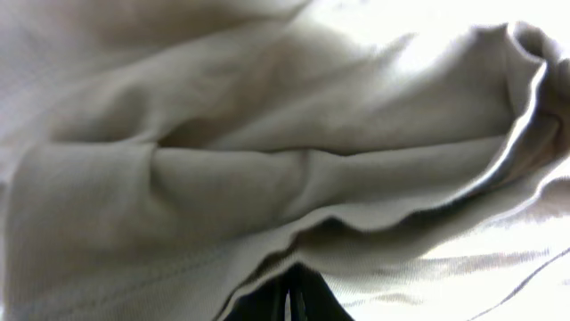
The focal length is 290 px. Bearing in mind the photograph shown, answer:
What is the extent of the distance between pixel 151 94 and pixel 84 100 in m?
0.021

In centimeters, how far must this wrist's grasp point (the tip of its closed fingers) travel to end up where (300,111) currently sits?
5.2

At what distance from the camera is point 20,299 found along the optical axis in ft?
0.306

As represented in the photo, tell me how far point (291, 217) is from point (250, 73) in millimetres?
51

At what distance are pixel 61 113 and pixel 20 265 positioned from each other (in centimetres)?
5.0

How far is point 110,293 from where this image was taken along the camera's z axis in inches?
3.71

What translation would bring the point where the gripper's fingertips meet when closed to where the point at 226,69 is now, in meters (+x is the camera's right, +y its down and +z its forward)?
(-0.020, -0.065, 0.003)

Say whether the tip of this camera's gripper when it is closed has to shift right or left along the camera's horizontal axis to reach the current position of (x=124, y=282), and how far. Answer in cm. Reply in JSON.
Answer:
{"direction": "left", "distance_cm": 5.3}

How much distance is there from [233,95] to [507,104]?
0.111 metres

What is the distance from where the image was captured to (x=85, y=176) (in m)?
0.092

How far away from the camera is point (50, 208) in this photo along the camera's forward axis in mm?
90

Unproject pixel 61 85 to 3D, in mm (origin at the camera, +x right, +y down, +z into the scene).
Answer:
(-74, -25, 94)

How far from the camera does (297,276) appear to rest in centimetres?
7.4

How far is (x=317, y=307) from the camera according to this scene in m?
0.058

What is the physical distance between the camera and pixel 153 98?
0.313 ft

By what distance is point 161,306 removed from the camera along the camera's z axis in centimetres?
9.5

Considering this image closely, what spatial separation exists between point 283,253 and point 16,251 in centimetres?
8.4

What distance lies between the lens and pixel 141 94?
95 millimetres

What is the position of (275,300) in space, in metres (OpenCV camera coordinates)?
(-0.003, 0.032, 0.067)

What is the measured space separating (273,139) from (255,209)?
0.025 metres

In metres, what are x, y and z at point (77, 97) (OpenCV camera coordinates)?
(-0.068, -0.020, 0.093)
